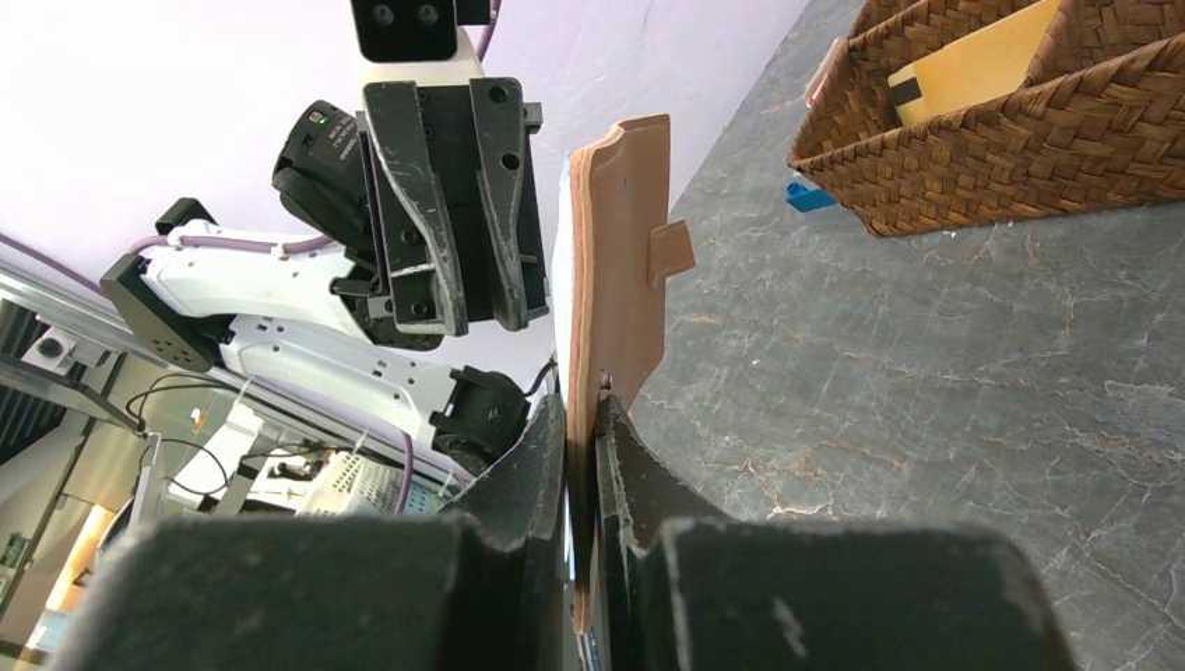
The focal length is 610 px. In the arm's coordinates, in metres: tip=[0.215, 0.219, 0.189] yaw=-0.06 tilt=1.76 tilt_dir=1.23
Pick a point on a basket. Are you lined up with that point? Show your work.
Basket: pixel (1068, 147)
Going straight down, the gripper lands at: (1021, 649)
Gap right in the picture ≈ 0.135 m
Gap up in the picture ≈ 0.118 m
Picture right, in the arm's axes = (cos(yaw), sin(yaw)) = (cos(-0.06), sin(-0.06)) = (0.998, -0.060)
Picture up, in the arm's axes = (-sin(yaw), cos(yaw)) = (0.060, 0.998)
Move = gap right × picture right + gap up × picture up = 0.135 × (0.998, -0.060) + 0.118 × (0.060, 0.998) = (0.142, 0.110) m
Goal = tip + move = (0.215, 0.219) + (0.142, 0.110) = (0.357, 0.329) m
Distance to move = √(0.142² + 0.110²) = 0.180 m
Lined up (within 0.02 m)? 0.180 ≥ 0.02, so no
